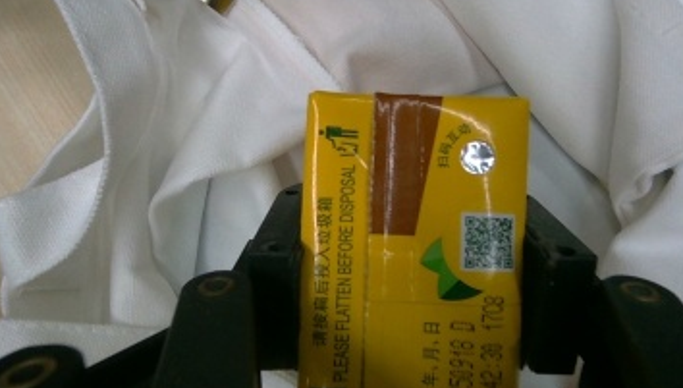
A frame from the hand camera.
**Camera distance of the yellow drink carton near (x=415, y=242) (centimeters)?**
approximately 7.2cm

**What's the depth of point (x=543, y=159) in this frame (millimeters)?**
approximately 186mm

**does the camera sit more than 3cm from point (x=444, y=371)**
yes

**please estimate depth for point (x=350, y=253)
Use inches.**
approximately 2.9in

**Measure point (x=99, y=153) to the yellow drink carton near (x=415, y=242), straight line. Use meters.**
approximately 0.109m

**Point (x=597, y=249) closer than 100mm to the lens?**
no

